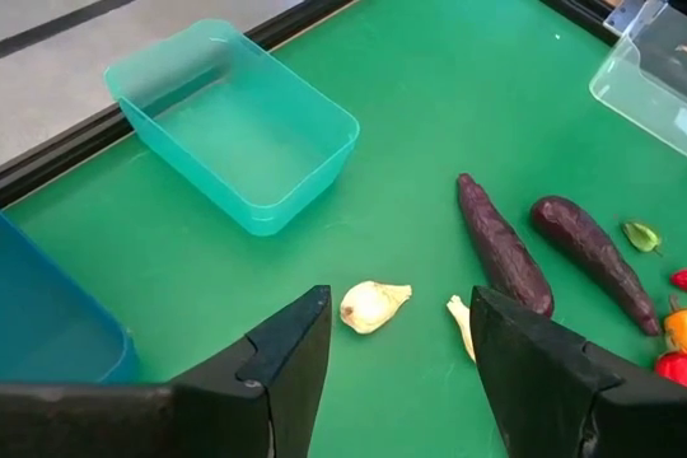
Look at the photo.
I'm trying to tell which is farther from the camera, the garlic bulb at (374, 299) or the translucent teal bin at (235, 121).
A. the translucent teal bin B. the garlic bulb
A

